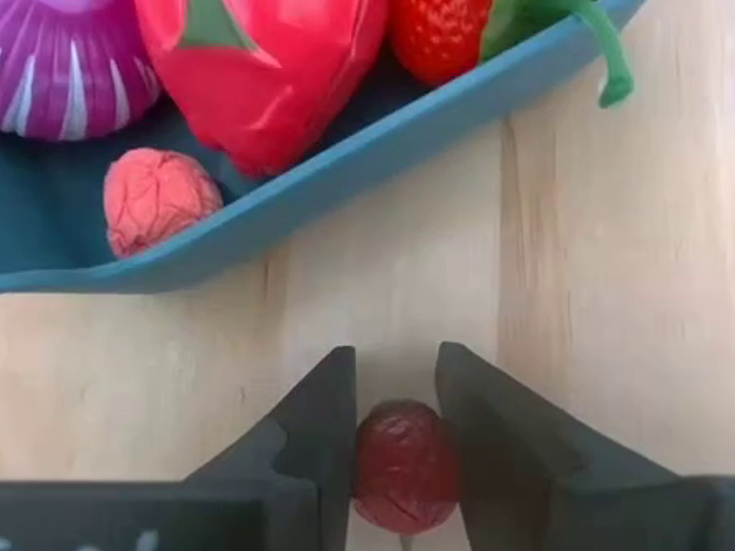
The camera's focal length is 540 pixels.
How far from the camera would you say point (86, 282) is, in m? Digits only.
0.075
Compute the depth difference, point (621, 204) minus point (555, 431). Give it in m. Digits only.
0.036
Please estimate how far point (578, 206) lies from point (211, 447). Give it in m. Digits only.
0.087
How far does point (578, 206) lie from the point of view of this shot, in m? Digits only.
0.107
